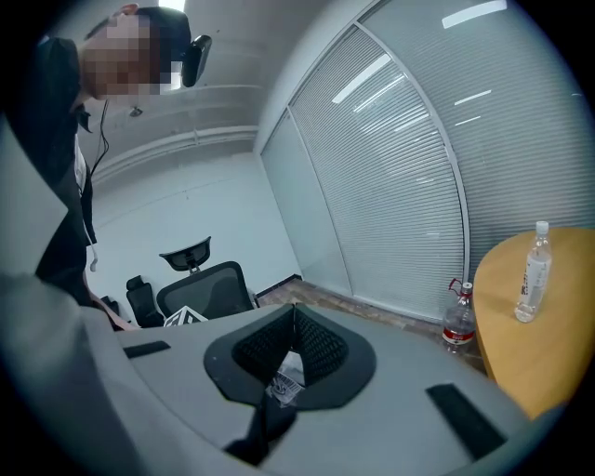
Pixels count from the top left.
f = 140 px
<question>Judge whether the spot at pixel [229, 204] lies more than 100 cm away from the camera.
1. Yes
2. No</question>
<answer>1</answer>
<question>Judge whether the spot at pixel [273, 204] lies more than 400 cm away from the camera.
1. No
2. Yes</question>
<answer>1</answer>
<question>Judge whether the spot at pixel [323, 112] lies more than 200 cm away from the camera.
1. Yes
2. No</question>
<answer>2</answer>
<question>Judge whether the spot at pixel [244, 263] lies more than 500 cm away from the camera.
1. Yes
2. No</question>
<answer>2</answer>
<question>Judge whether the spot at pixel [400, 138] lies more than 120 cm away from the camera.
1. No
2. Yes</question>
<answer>1</answer>
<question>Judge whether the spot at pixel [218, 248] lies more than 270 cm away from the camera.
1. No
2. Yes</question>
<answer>1</answer>
